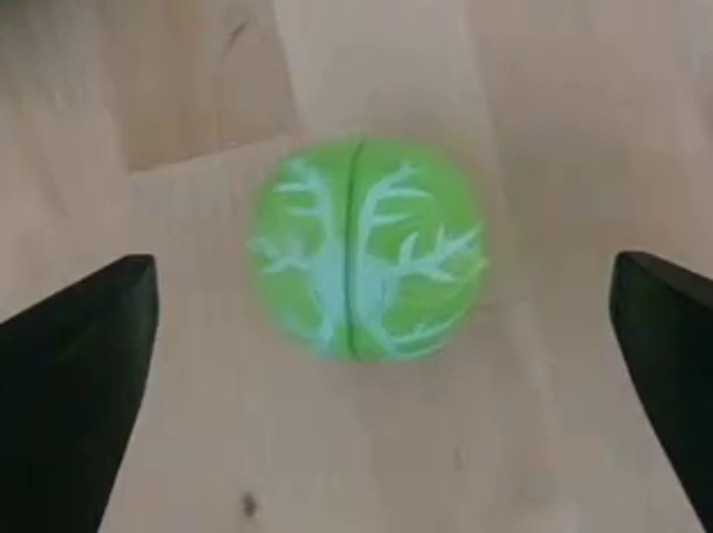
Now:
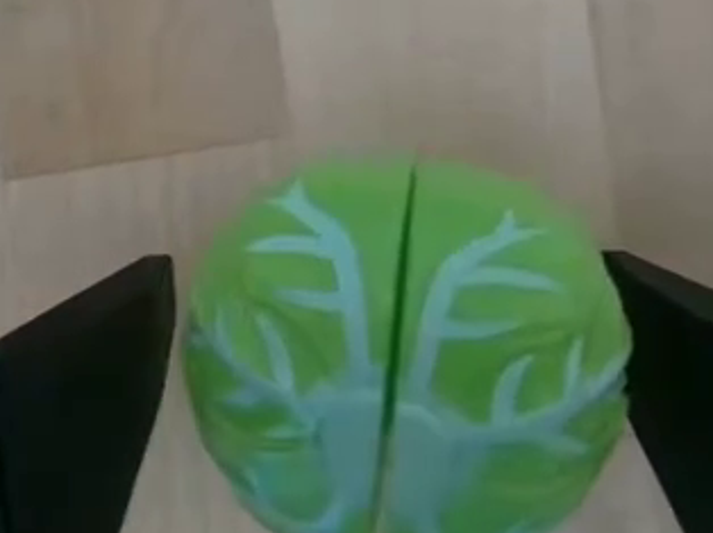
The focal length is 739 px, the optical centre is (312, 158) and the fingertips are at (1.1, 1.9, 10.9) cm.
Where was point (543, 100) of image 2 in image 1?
[450, 91]
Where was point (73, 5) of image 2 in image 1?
[162, 65]
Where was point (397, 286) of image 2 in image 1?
[348, 201]
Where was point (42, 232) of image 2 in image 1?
[154, 201]
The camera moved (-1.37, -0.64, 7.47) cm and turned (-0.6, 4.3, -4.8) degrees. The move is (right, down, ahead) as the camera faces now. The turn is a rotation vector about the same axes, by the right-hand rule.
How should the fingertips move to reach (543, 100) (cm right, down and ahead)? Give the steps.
Same point in image 1: (450, 91)
Lens distortion: small
Without the rotation = (450, 91) rotated by (0.6, -4.3, 4.8) degrees = (399, 93)
Shift in x = 399 - 543 = -144 px
Pixels from centre = 399 - 312 = 87 px
Depth = (focal length × move right - pixels from centre × move ahead) / shift = (739 × (-1.37) - 87 × 7.47) / (-144) = (-1012.43 - 649.89) / (-144) = -1662.32 / (-144) = 11.5 cm
Right of the camera = (x - centre x) × depth / focal length = (543 - 312) × 11.5 / 739 = 3.6 cm
Down from the camera = (y - centre y) × depth / focal length = (100 - 158) × 11.5 / 739 = -0.9 cm
Offset = (right, down, depth) - fingertips = (3.6, -0.9, 11.5) - (1.1, 1.9, 10.9) = (2.5, -2.8, 0.6) cm
Between the fingers? no
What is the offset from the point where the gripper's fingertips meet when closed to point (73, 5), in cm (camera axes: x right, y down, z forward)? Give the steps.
Same point in image 1: (162, 65)
Lens distortion: small
Without the rotation = (162, 65) rotated by (0.6, -4.3, 4.8) degrees = (112, 41)
Shift in x = 112 - 73 = 39 px
Pixels from centre = 112 - 312 = -200 px
Depth = (focal length × move right - pixels from centre × move ahead) / shift = (739 × (-1.37) - (-200) × 7.47) / 39 = (-1012.43 - (-1494)) / 39 = 481.57 / 39 = 12.3 cm
Right of the camera = (x - centre x) × depth / focal length = (73 - 312) × 12.3 / 739 = -4.0 cm
Down from the camera = (y - centre y) × depth / focal length = (5 - 158) × 12.3 / 739 = -2.5 cm
Offset = (right, down, depth) - fingertips = (-4.0, -2.5, 12.3) - (1.1, 1.9, 10.9) = (-5.1, -4.4, 1.4) cm
Between the fingers? no
